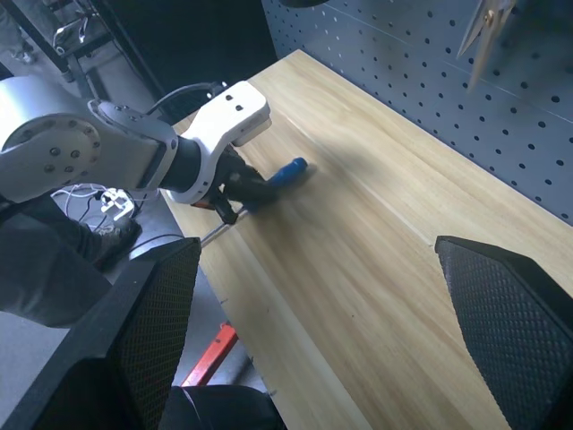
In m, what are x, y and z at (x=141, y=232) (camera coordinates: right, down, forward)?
(-0.538, 0.068, 1.350)

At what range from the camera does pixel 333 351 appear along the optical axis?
293 millimetres

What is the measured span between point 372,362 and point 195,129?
0.809 feet

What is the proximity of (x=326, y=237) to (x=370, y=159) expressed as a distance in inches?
4.16

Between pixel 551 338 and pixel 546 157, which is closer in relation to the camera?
pixel 551 338

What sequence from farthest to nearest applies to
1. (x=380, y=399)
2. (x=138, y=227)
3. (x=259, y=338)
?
(x=138, y=227) > (x=259, y=338) > (x=380, y=399)

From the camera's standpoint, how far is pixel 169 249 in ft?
0.29

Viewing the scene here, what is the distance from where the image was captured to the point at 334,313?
310mm

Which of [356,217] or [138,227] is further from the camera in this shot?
[138,227]

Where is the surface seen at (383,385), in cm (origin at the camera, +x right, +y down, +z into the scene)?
(7.8, 13.1, 26.9)

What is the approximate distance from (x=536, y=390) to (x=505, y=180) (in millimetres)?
314

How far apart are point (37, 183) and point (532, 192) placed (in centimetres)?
38.4

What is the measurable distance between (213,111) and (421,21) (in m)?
0.20

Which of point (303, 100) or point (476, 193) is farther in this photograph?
point (303, 100)

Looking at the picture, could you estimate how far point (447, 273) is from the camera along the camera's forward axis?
0.10 m

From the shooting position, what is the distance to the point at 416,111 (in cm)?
38.0

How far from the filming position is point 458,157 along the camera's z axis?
0.36m

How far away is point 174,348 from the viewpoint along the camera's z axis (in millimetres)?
80

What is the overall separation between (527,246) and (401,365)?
5.81 inches

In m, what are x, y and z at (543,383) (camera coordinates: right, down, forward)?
(0.046, 0.030, 0.062)

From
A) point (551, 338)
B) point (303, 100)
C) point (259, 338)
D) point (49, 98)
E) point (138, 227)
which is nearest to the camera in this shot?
point (551, 338)

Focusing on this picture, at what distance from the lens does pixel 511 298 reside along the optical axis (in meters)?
0.07

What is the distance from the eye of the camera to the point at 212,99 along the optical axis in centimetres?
31.9
